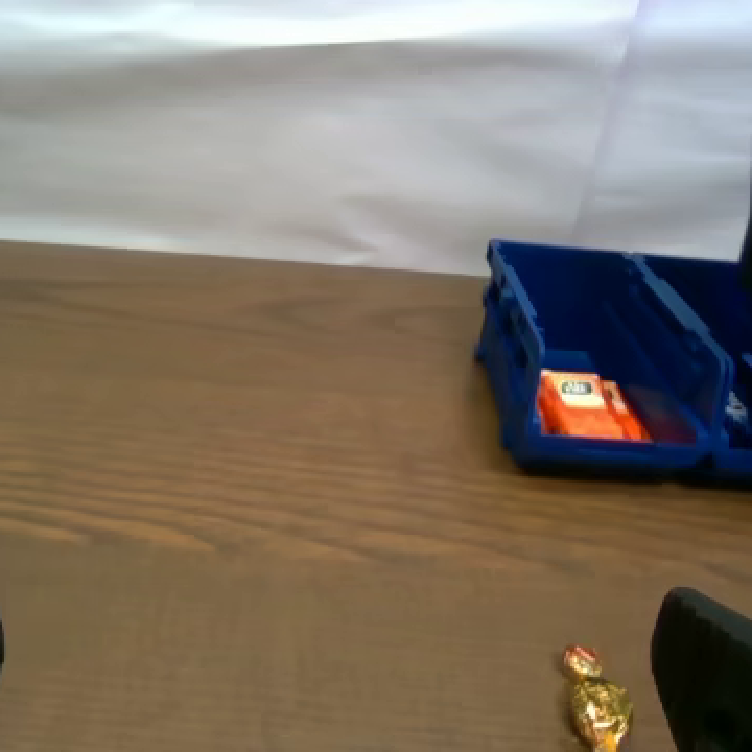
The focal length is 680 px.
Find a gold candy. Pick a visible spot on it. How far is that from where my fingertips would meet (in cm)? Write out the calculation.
Where the fingertips would meet: pixel (315, 628), depth ≈ 9.6 cm
Gold candy: pixel (600, 700), depth ≈ 25.2 cm
Forward = object depth − fingertip depth = 25.2 − 9.6 = 15.6 cm
Right of the fingertips ≈ 10.7 cm
Down from the fingertips ≈ 8.5 cm
Total distance = √(forward² + right² + down²) = √(15.6² + 10.7² + 8.5²) = 20.7 cm
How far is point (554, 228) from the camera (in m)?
0.58
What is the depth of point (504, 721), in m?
0.26
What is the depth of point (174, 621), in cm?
28.8
